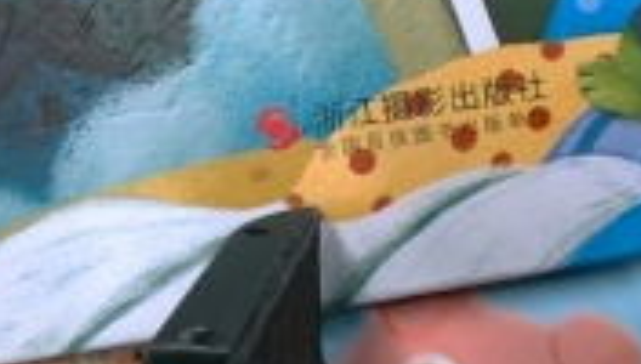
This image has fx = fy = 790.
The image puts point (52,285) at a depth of 9.3 centimetres.
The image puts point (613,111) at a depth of 9.1 centimetres.
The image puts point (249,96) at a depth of 9.3 centimetres.
